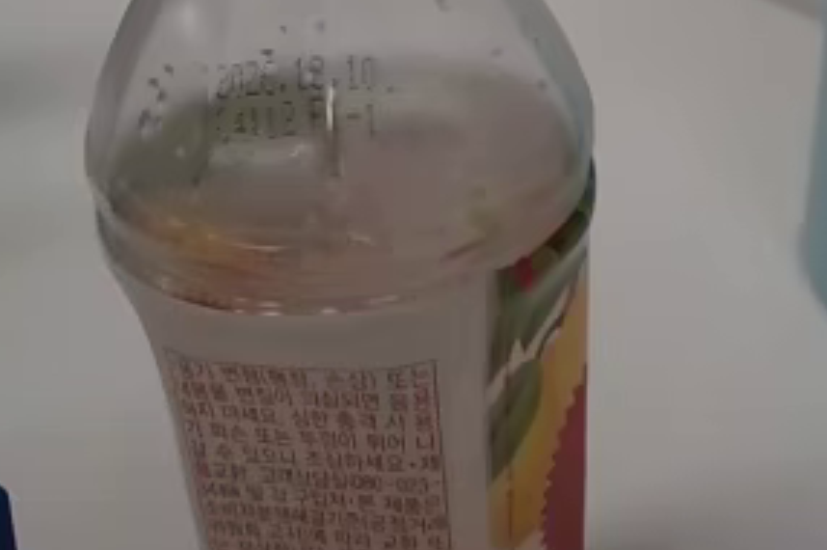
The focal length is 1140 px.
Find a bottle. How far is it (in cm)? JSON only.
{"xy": [354, 351], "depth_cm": 13.2}
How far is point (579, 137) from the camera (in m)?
0.140
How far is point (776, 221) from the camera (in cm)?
38.9
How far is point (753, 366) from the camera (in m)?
0.326
